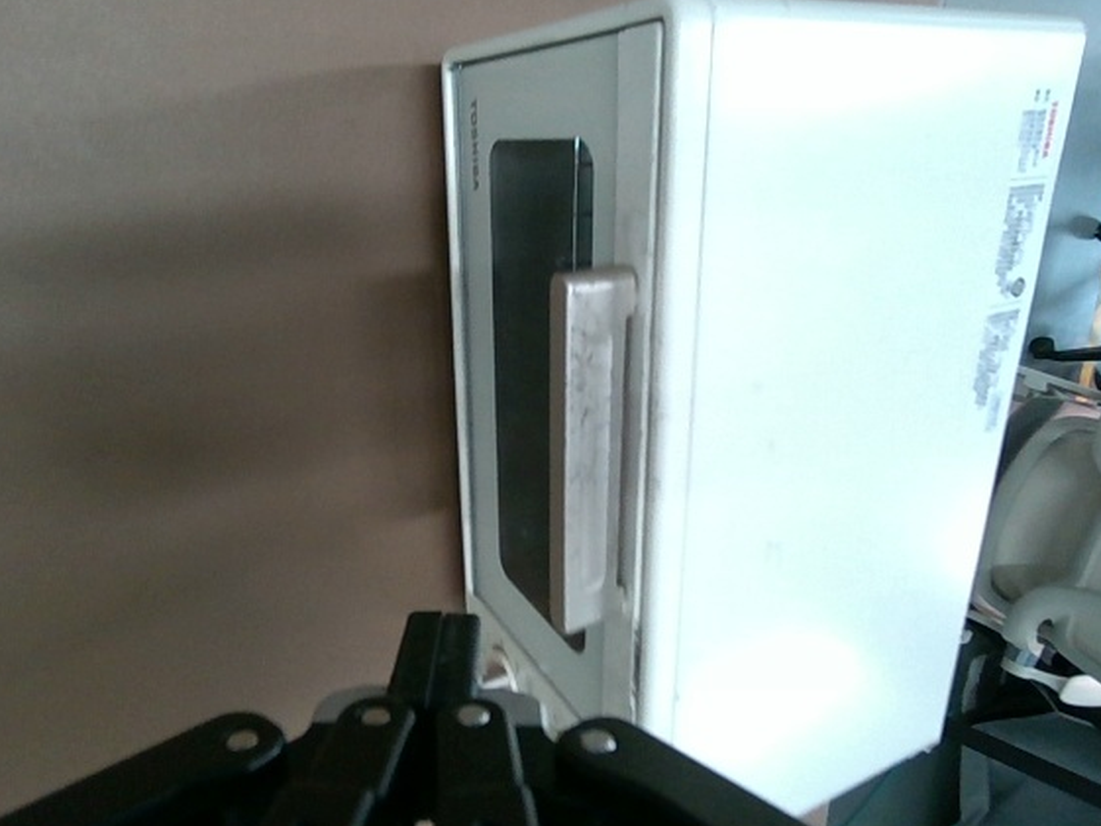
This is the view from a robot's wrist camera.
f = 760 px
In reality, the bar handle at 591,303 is 2.5 cm wide.
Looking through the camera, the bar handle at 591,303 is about 24.3 cm away.
